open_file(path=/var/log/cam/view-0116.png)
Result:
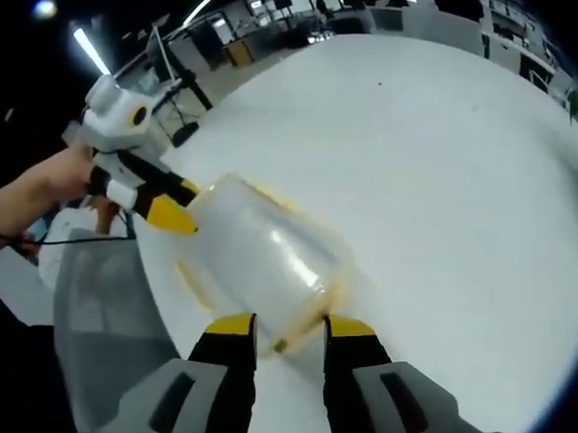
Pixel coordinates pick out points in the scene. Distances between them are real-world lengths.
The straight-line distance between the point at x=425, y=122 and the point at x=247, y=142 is 32.5 cm.
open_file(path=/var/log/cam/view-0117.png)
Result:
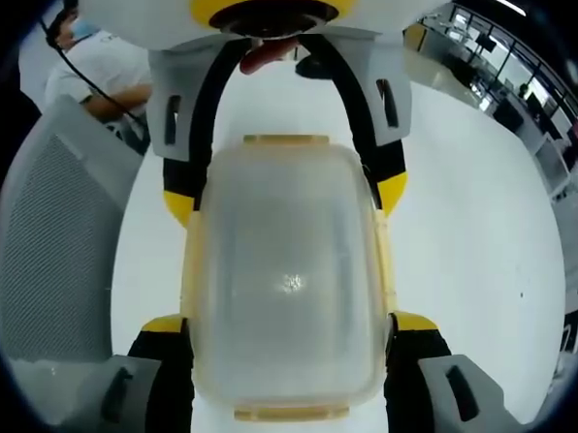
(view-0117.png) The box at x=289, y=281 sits 16.3 cm from the camera.
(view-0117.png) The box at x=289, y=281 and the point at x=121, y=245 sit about 19.2 cm from each other.
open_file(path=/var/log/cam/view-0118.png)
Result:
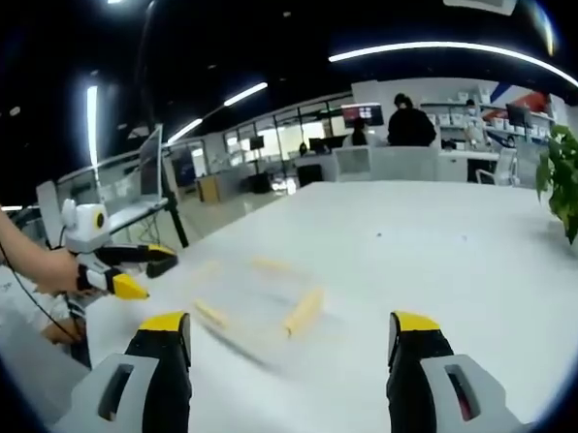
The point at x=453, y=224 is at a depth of 39.5 cm.
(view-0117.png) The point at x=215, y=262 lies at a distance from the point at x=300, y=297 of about 7.7 cm.
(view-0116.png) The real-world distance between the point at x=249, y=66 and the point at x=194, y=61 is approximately 150.6 cm.
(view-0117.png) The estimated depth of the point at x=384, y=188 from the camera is 11.5 cm.
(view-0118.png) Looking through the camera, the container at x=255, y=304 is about 29.9 cm away.
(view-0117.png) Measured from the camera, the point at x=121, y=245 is 17.5 cm away.
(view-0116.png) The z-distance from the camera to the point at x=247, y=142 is 37.8 cm.
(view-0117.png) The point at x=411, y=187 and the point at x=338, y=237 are 12.1 cm apart.
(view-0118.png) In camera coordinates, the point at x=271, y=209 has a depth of 80.0 cm.
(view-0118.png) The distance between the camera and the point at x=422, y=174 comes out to 106.9 cm.
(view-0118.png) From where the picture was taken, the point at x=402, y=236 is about 40.5 cm away.
